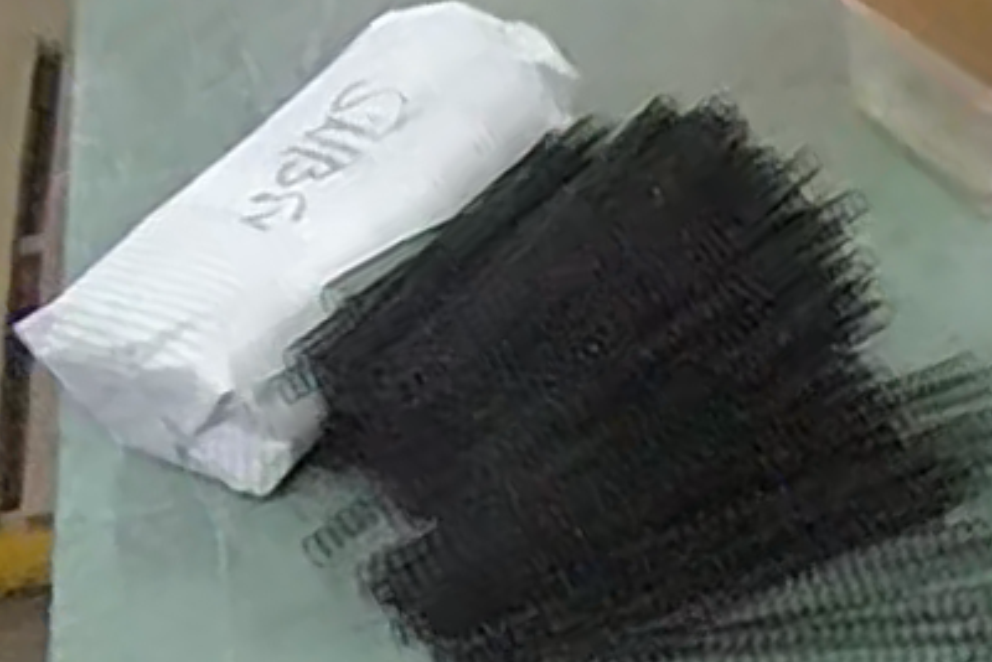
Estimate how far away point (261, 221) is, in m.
0.603
